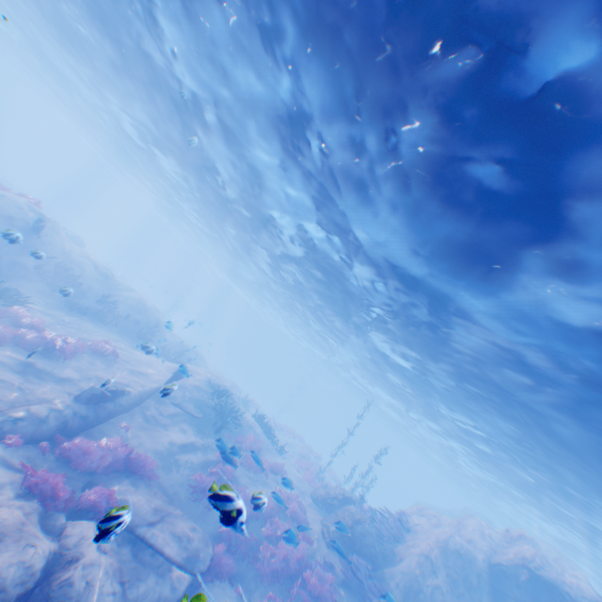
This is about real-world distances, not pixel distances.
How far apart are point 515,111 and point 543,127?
580 millimetres

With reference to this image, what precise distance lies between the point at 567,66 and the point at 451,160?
2.70 meters

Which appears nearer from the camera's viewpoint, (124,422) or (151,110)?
(124,422)

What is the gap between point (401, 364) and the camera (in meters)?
22.5

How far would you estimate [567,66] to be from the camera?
483 cm

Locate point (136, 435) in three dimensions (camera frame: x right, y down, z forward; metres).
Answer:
(-6.70, 5.51, 12.29)

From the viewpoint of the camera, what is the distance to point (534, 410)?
539 inches

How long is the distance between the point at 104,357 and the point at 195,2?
15.2 meters

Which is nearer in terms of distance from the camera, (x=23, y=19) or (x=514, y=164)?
(x=514, y=164)

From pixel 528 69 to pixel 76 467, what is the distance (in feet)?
47.3

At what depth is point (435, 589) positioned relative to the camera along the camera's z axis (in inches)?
527

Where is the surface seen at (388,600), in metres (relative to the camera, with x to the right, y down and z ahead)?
(2.70, 9.31, 9.35)

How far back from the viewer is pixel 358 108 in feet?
27.0

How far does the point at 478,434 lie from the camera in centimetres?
2197

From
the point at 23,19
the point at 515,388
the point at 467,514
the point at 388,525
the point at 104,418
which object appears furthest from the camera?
the point at 23,19

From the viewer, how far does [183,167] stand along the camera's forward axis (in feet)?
79.4

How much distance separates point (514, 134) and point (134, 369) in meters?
17.7

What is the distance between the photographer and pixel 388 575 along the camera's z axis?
44.5 feet

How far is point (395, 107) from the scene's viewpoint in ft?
24.4

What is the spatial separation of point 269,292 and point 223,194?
17966mm

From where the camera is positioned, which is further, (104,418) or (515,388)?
(515,388)

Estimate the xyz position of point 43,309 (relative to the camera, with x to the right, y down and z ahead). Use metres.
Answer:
(-13.74, 0.48, 16.08)

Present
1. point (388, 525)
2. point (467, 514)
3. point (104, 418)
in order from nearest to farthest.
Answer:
point (104, 418) < point (388, 525) < point (467, 514)
